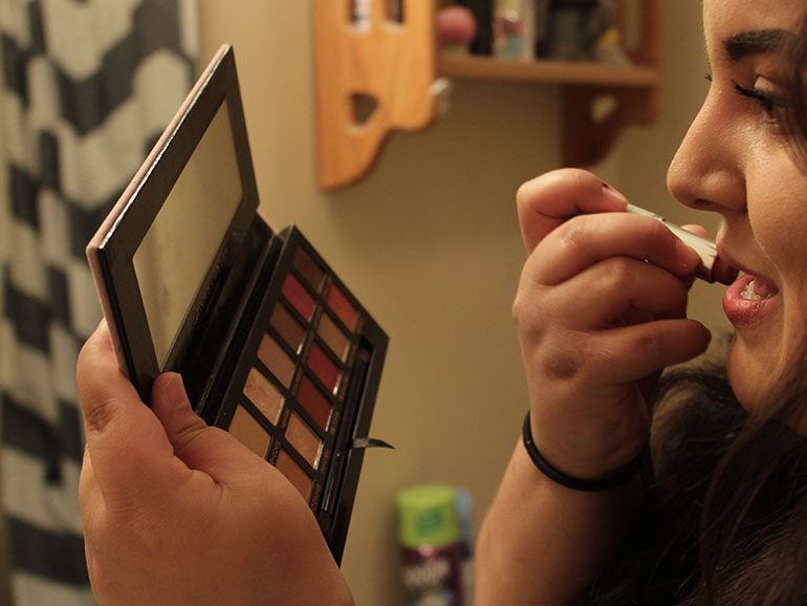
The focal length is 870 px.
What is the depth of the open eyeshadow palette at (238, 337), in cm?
40.4
